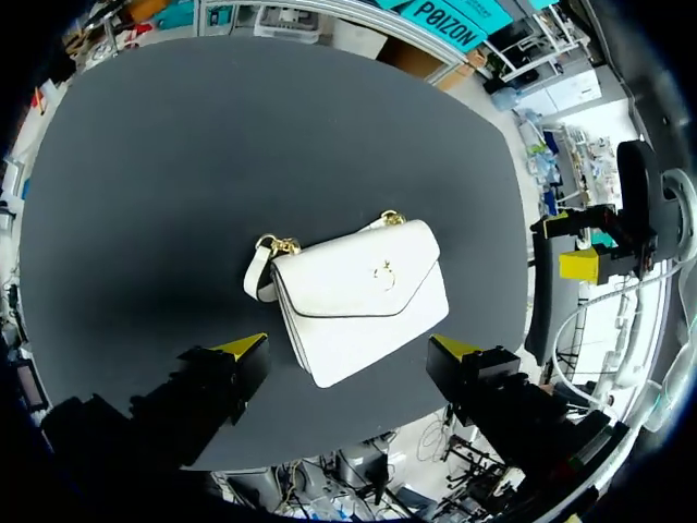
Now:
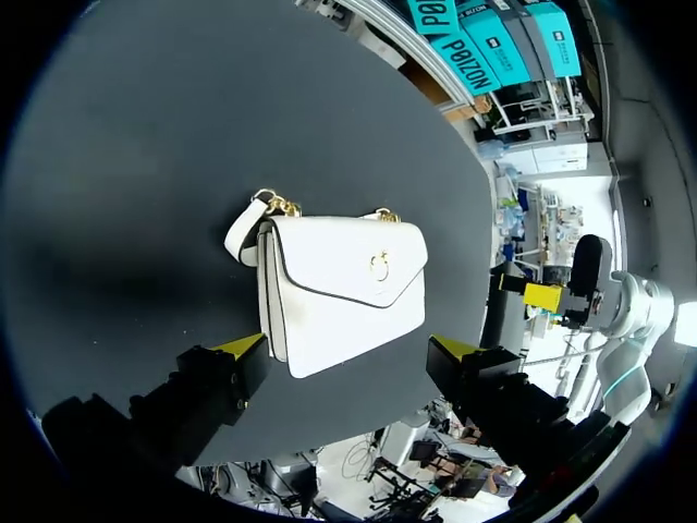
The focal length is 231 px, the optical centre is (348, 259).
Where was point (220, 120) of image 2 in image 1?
[210, 182]
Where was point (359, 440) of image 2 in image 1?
[431, 421]
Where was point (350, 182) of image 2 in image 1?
[347, 196]
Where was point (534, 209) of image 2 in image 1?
[564, 150]
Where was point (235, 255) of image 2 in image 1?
[254, 295]
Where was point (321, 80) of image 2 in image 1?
[292, 103]
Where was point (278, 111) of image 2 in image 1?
[259, 154]
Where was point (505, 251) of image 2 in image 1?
[547, 199]
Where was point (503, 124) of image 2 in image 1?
[509, 70]
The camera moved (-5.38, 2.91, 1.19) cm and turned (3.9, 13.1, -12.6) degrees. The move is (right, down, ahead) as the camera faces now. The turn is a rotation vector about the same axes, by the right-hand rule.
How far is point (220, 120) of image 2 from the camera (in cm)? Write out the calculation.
Match in image 1: (210, 182)
Lens distortion: too large to triangulate
Depth ≈ 17.5 cm
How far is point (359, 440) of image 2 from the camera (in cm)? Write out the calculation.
Match in image 1: (431, 421)
Lens distortion: too large to triangulate
Depth ≈ 141.3 cm
